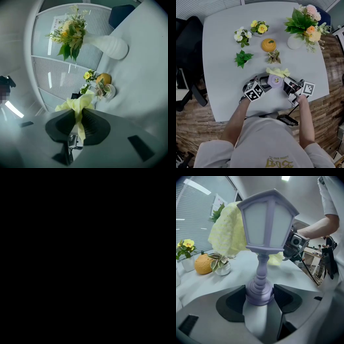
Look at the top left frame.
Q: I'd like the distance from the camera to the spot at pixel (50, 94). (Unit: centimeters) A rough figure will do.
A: 149 cm.
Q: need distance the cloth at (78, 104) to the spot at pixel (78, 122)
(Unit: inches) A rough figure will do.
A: 2 in.
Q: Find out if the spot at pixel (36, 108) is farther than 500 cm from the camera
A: No.
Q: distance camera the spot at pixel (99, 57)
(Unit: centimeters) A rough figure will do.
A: 71 cm.
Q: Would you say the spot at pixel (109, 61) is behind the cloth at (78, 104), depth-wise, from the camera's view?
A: Yes.
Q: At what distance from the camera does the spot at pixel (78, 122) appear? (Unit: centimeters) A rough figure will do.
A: 10 cm.
